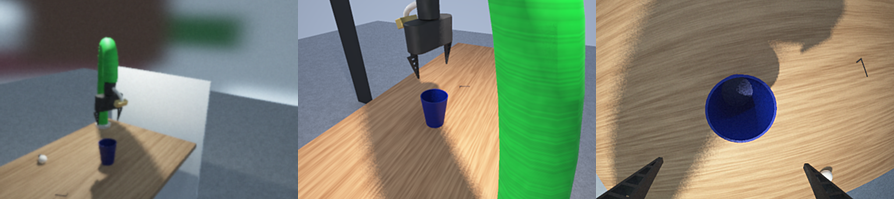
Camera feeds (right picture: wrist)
The approach-axis offset between the TCP and the hex key is 202 millimeters.
The TCP, moving up or down in the tool frame to center on the hex key, needs to go 74 millimeters up.
